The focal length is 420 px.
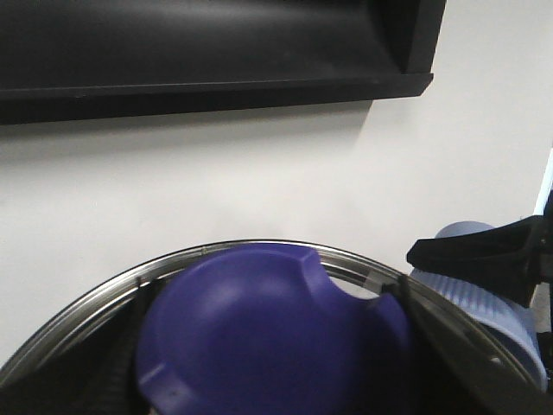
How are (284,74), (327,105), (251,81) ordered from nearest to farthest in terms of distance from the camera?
1. (251,81)
2. (284,74)
3. (327,105)

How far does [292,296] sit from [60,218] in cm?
31.5

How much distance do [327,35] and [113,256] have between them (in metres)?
0.279

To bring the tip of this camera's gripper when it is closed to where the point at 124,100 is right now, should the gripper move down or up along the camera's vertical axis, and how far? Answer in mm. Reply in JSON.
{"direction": "up", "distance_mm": 93}

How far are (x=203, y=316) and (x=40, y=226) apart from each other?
312 millimetres

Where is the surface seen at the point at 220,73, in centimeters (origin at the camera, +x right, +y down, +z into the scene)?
(-4.3, -9.0, 32.8)

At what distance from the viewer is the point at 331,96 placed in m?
0.377

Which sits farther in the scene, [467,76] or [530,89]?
[530,89]

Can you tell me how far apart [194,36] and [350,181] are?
26.6 centimetres

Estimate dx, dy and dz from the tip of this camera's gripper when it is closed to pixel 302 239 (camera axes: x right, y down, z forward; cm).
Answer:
(3.1, 2.5, 39.0)

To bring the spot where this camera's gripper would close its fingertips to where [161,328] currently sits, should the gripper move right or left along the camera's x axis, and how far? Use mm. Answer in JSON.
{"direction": "left", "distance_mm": 24}

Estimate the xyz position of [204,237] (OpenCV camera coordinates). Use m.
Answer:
(-0.074, 0.048, 0.436)

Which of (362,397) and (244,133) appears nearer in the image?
(362,397)

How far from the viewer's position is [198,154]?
0.402m

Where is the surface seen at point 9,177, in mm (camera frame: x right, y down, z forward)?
(-205, -10, 329)

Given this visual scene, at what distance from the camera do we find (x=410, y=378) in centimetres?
8.7

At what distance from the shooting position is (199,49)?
323 millimetres

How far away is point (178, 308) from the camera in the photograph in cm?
9.4

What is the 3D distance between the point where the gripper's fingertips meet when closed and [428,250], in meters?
0.170

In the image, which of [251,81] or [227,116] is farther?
[227,116]

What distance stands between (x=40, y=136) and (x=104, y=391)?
0.969ft

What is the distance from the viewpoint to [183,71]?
1.031 feet

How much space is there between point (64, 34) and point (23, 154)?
0.344ft

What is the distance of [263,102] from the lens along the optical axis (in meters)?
0.343

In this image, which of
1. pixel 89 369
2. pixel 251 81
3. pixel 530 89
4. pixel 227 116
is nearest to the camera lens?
pixel 89 369

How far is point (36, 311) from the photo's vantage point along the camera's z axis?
0.374 m

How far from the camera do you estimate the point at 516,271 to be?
21.7cm
